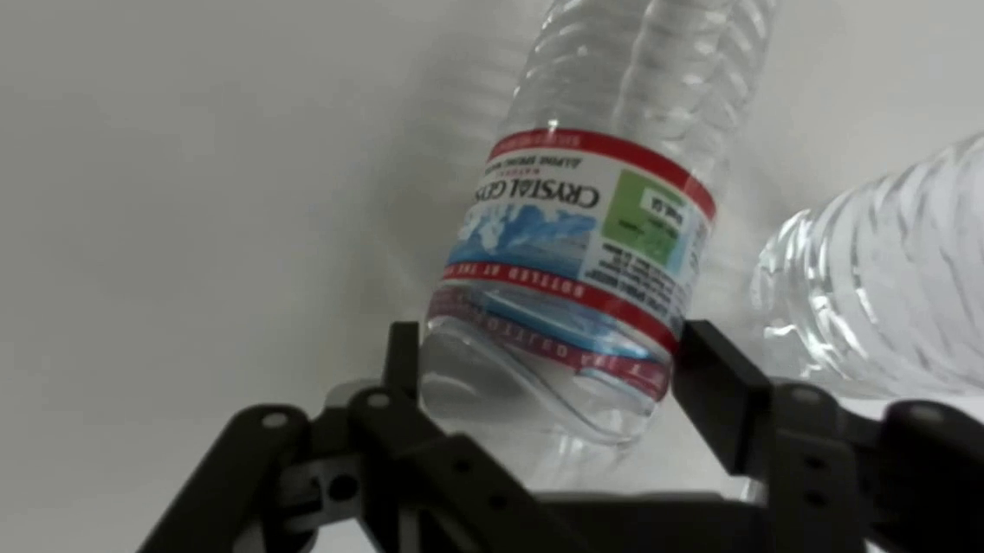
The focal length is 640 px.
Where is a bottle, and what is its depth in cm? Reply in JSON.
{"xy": [554, 317], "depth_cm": 13.8}
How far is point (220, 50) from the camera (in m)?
0.21
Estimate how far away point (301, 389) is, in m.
0.19
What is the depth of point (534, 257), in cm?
14.2
